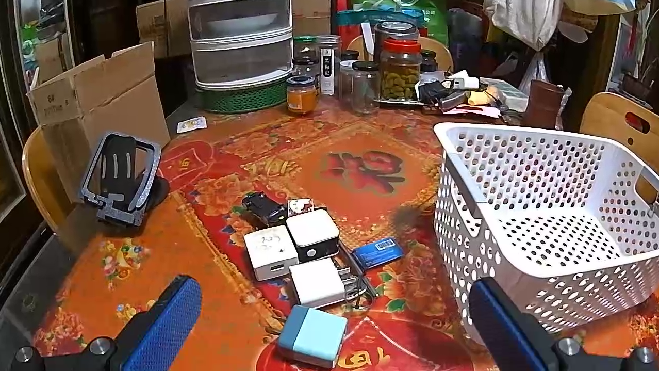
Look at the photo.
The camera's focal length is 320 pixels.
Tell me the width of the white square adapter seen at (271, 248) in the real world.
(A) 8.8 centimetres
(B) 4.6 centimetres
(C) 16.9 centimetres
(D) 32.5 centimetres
(B)
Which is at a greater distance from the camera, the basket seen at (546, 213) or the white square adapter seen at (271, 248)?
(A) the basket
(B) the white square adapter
(A)
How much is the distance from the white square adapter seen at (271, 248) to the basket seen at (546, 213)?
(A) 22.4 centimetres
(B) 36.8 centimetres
(B)
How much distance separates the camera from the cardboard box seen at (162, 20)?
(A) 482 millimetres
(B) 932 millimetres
(B)
